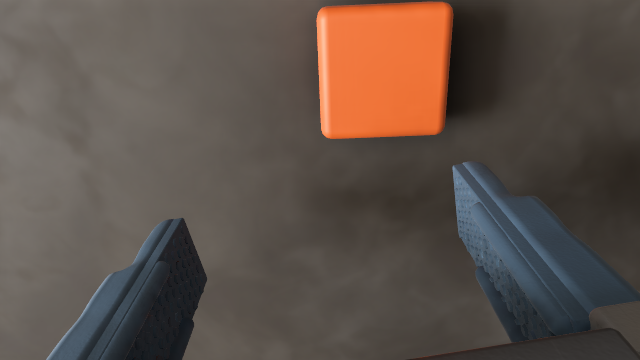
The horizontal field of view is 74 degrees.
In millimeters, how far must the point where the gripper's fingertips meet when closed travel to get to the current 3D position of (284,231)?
51

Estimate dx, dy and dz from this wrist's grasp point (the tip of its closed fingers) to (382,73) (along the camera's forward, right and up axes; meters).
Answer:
(-0.007, 0.021, 0.053)

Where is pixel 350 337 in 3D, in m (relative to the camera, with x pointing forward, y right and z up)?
(0.226, 0.016, -0.084)

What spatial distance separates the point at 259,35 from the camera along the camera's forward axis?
0.544ft

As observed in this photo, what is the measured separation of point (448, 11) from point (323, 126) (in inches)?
2.23

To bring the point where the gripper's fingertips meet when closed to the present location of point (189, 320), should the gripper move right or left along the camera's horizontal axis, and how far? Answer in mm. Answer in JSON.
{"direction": "left", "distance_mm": 42}

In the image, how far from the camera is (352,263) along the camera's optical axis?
0.680 ft

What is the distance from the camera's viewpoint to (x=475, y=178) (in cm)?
13.0

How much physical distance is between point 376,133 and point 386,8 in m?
0.042

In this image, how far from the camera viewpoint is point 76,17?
163 millimetres

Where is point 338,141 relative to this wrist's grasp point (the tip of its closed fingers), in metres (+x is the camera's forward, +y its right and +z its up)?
(0.030, 0.007, 0.033)

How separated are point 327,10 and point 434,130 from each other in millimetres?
57

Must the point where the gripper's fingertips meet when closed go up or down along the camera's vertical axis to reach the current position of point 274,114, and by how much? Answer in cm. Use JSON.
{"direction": "up", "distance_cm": 4.4}

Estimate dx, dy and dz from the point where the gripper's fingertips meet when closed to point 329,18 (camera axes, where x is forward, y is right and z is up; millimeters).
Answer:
(-14, 2, 69)

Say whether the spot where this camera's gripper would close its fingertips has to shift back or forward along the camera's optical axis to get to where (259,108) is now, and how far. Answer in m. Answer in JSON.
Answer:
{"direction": "forward", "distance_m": 0.024}

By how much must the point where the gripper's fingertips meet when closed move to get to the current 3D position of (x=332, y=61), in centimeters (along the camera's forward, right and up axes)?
(-0.8, 0.3, 5.7)

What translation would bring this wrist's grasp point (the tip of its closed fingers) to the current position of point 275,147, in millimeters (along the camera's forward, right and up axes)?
(31, -20, 30)

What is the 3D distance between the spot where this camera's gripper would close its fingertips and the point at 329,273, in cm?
6.5

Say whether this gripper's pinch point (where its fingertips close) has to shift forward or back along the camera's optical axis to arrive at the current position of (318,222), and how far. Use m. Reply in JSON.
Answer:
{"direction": "forward", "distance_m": 0.046}

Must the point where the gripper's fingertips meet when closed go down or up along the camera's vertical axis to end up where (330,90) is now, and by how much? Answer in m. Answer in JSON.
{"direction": "up", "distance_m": 0.048}
